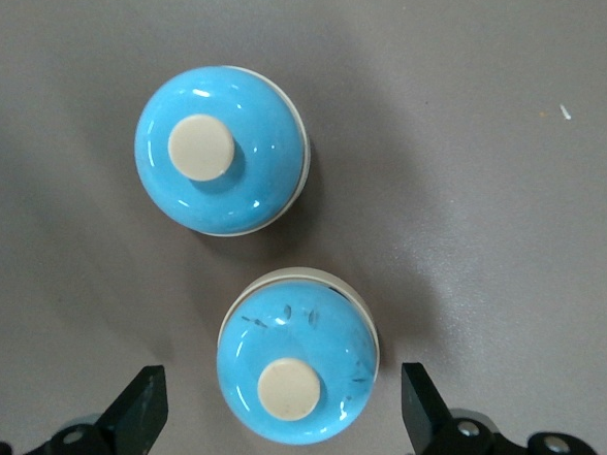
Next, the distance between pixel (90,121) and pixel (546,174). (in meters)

0.184 meters

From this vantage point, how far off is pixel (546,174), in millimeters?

151 millimeters

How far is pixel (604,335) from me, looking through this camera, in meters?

0.154 meters

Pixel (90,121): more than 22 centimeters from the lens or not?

no

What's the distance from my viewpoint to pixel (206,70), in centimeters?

13.0 centimeters

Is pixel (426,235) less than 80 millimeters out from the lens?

no

